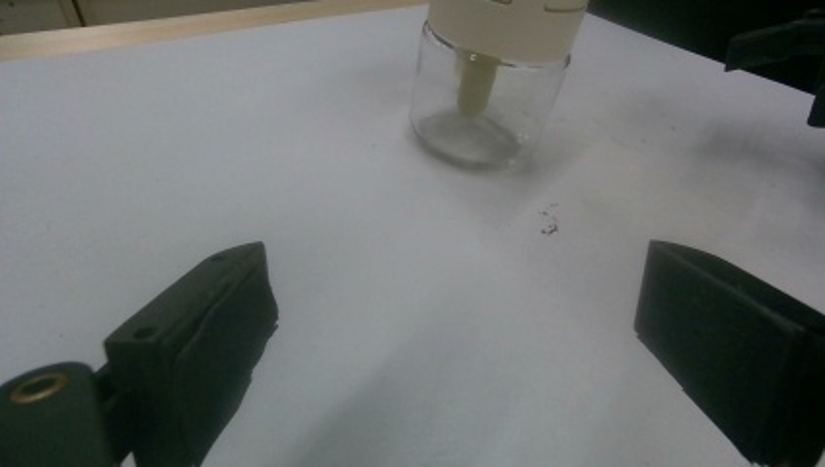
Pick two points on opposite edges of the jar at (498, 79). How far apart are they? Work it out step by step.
Physical size ≈ 7.9 cm
Endpoints: (417, 67), (560, 89)
Apparent size = √((560 − 417)² + (89 − 67)²) = 145 px
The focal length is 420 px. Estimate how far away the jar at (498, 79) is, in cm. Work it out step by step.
Distance = focal length × physical size / apparent size = 420 × 7.9 / 145 = 22.9 cm
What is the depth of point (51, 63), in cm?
27.1
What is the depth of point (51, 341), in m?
0.14
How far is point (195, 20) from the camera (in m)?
0.41
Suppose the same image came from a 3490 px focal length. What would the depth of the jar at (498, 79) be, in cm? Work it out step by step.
Distance = focal length × physical size / apparent size = 3490 × 7.9 / 145 = 190.1 cm
